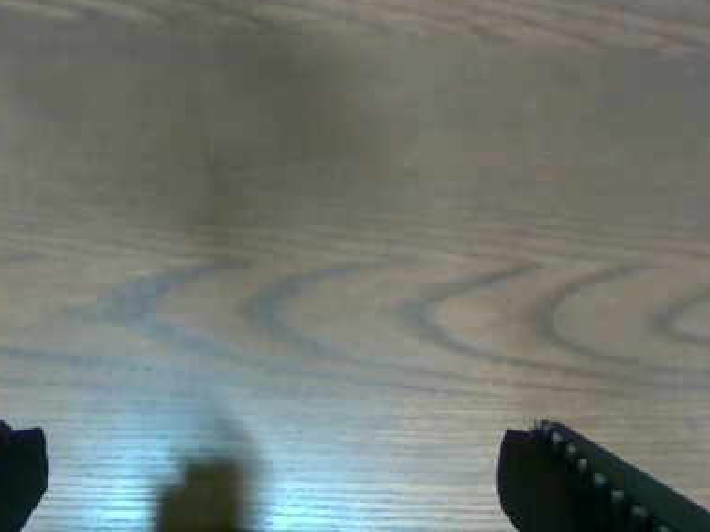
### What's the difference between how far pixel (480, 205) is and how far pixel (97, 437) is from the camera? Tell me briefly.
Around 83 millimeters deeper.

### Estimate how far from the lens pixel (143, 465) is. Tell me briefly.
383 millimeters from the camera.

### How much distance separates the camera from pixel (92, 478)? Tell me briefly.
375 millimeters, roughly.

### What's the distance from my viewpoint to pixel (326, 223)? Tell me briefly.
Depth: 433 millimeters.

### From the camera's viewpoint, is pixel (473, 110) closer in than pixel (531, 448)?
No

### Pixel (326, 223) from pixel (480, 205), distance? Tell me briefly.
Best guess: 118 millimeters.

